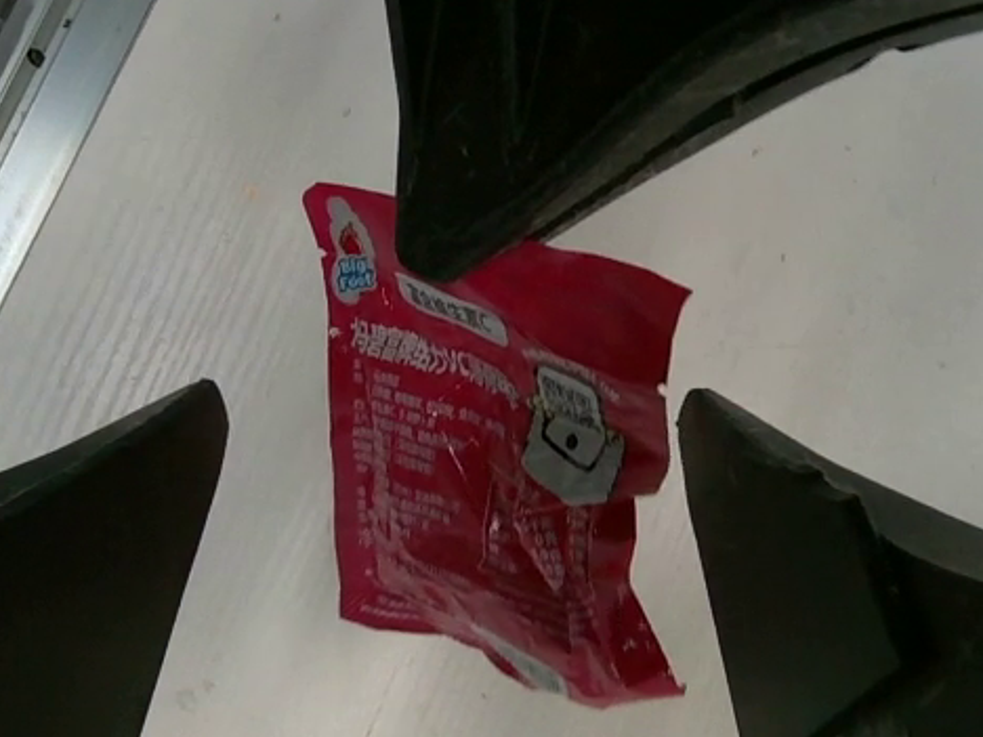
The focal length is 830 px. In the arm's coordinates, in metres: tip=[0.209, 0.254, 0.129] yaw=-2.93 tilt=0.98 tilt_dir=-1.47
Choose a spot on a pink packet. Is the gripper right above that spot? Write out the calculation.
Pink packet: pixel (498, 435)
Going straight down, the gripper lands at: (442, 406)
Error right in the image ≈ 0.009 m
Error up in the image ≈ -0.005 m
Image right, in the arm's axes = (cos(yaw), sin(yaw)) = (cos(-2.93), sin(-2.93)) = (-0.978, -0.210)
Image up, in the arm's axes = (-sin(yaw), cos(yaw)) = (0.210, -0.978)
Move = error right × image right + error up × image up = 0.009 × (-0.978, -0.210) + (-0.005) × (0.210, -0.978) = (-0.010, 0.003) m
New position = tip + move = (0.209, 0.254) + (-0.010, 0.003) = (0.199, 0.257) m
Length of the move = √((-0.010)² + 0.003²) = 0.010 m
Lined up (within 0.02 m)? 0.010 < 0.02, so yes
